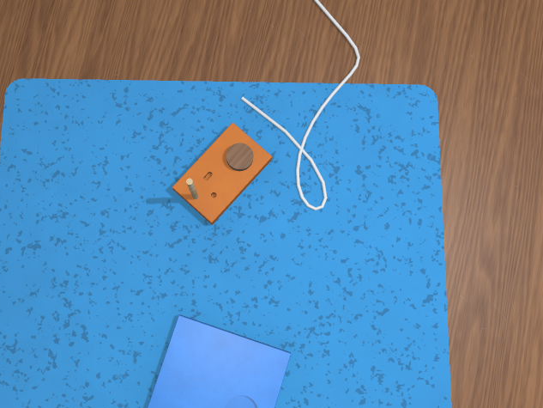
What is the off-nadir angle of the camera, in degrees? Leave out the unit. 10
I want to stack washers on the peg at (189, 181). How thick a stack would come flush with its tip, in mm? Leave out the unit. 66
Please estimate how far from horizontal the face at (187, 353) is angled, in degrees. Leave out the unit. 0
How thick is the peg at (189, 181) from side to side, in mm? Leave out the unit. 5
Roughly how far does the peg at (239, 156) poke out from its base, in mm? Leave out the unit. 8
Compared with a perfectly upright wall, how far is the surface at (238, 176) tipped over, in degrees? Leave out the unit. 90
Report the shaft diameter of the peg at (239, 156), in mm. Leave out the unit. 24
